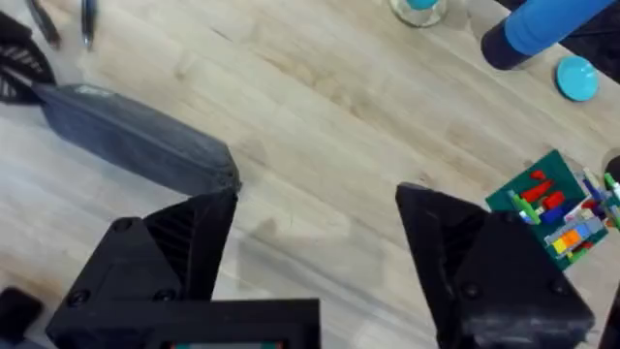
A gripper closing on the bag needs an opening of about 8 cm.
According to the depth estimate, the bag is 38 cm from the camera.
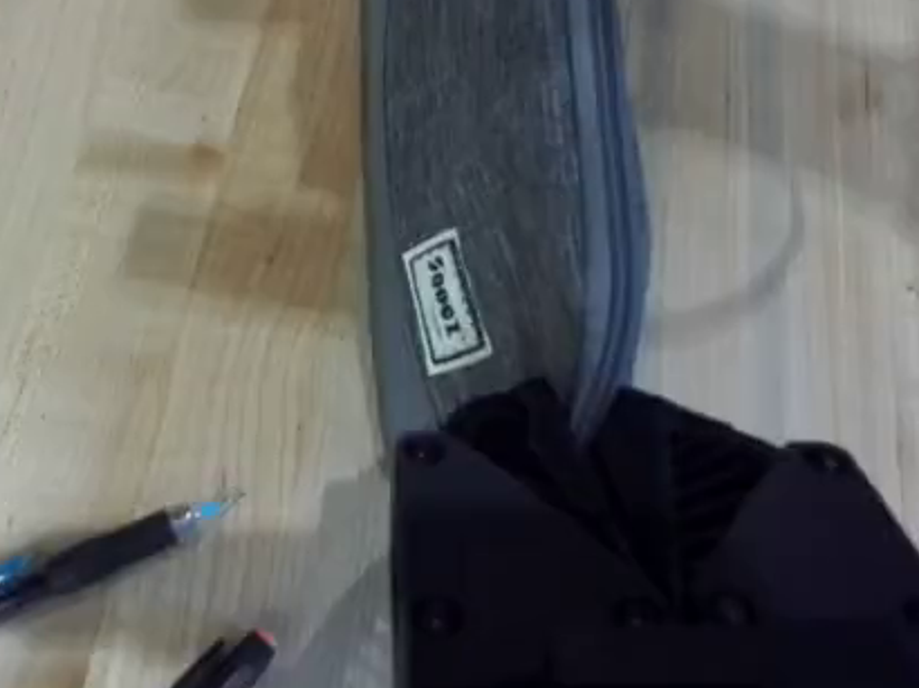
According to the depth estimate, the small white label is 22 cm from the camera.
